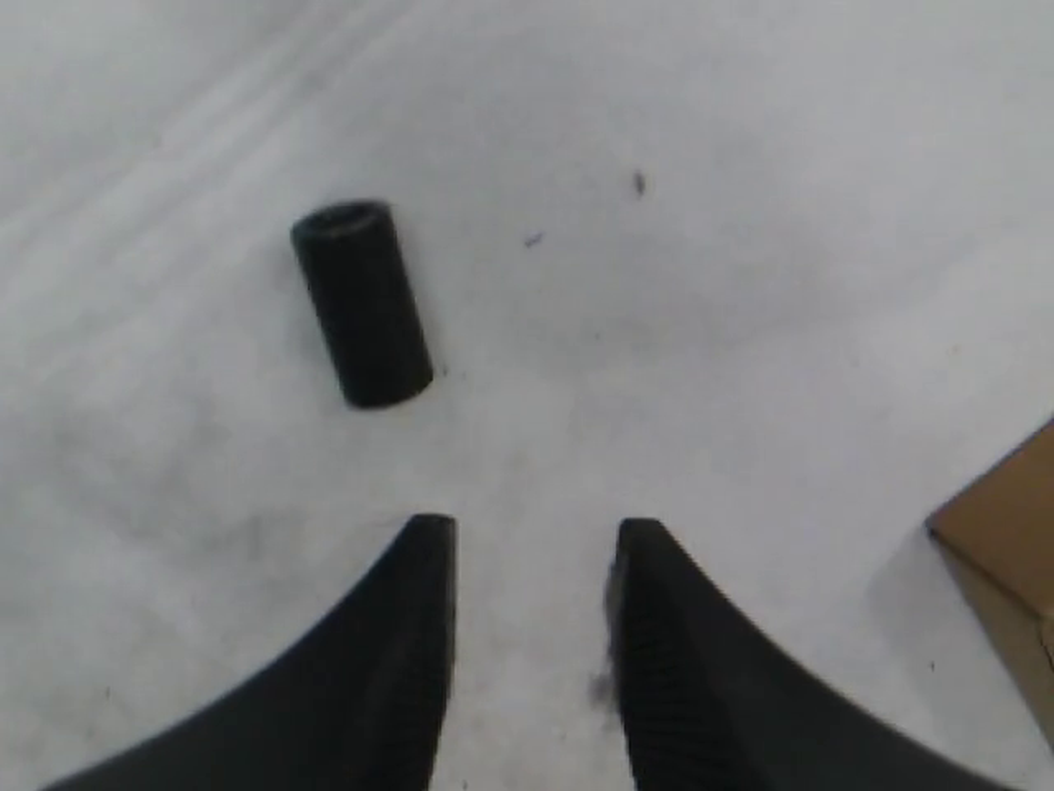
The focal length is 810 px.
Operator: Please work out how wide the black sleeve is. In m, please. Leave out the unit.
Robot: 0.018
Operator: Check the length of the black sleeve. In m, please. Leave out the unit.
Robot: 0.039
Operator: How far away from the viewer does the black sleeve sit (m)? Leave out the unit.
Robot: 0.148
